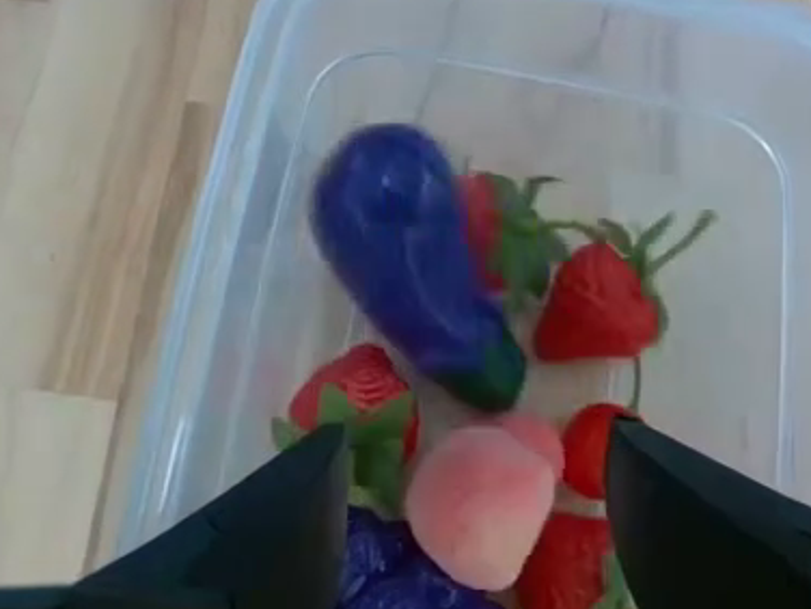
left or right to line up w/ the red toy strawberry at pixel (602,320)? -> right
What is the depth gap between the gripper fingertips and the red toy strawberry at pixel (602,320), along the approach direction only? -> approximately 6.3 centimeters
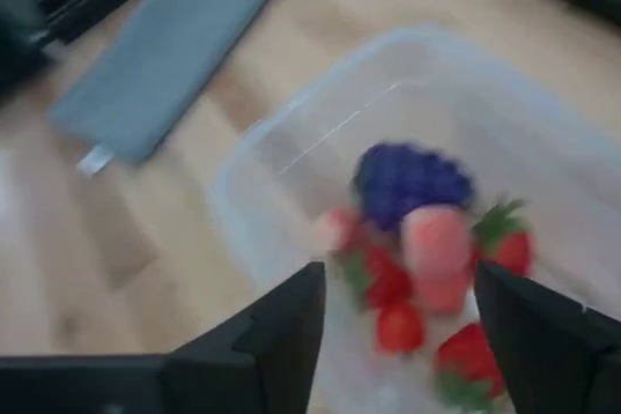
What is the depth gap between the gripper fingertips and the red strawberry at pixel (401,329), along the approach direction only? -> approximately 5.0 centimeters
